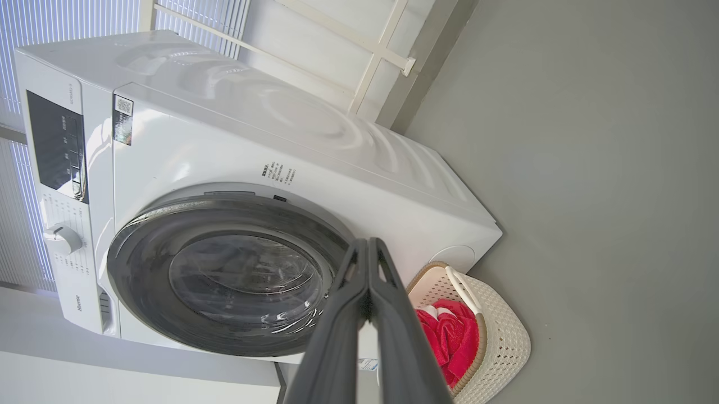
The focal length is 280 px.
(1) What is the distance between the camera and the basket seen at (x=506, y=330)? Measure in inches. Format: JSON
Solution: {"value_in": 16.9}
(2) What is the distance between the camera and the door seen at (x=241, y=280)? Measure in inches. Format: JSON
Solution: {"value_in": 23.3}
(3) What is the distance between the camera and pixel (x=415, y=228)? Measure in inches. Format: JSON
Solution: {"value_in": 20.1}
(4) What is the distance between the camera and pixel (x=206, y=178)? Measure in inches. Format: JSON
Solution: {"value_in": 16.7}
